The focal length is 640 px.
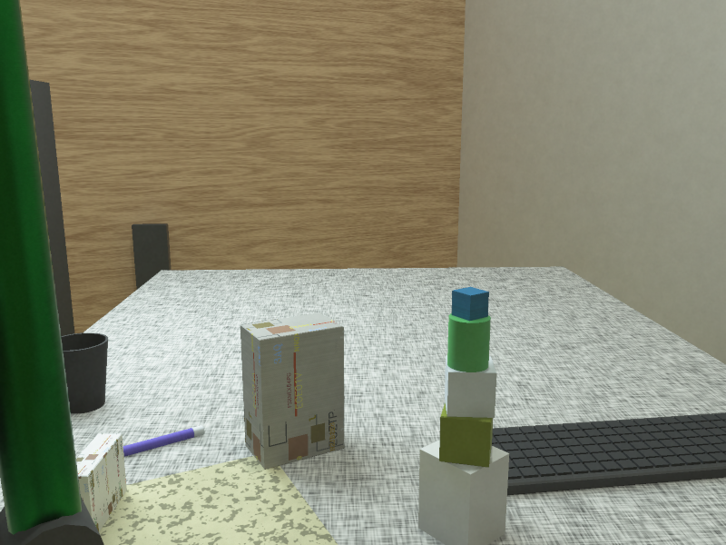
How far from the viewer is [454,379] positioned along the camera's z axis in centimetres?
56.6

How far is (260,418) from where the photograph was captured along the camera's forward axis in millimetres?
723

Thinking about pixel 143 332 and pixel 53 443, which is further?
pixel 143 332

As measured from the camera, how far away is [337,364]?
0.753 m

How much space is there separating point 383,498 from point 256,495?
135 mm

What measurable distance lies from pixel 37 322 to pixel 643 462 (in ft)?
2.065

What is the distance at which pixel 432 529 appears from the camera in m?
0.610

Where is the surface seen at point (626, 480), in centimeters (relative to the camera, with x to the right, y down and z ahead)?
(28.6, 22.5, 69.6)

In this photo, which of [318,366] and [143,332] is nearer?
[318,366]

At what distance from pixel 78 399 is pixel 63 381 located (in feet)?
1.607

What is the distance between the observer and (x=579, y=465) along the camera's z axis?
0.708m

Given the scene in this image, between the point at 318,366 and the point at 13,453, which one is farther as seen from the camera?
the point at 318,366

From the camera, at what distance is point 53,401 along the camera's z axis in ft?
1.375

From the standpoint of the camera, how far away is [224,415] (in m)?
0.872

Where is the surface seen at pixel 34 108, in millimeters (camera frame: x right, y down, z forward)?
(-812, -406, 1589)

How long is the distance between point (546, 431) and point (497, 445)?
0.077 metres

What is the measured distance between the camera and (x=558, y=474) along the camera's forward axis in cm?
69.3
